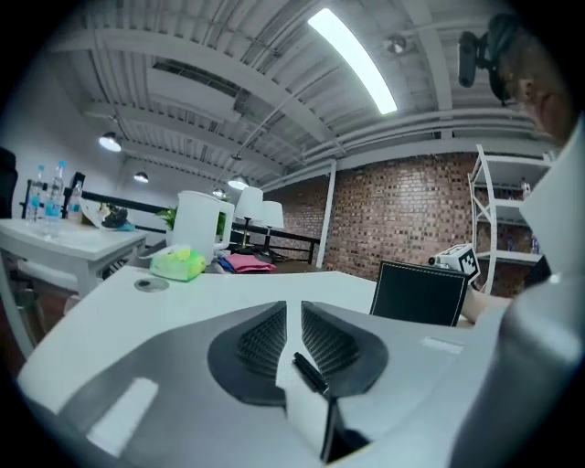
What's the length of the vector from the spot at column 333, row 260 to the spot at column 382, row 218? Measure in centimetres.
Estimated: 104.8 centimetres.
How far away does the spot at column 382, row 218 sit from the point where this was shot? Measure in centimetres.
Approximately 178.0 centimetres.
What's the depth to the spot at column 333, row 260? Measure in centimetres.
About 230.9 centimetres.
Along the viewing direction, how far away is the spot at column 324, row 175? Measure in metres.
It's 2.763 metres away.
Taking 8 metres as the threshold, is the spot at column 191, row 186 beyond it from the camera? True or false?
False
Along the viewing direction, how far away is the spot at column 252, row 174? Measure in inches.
Looks like 170.8 inches.
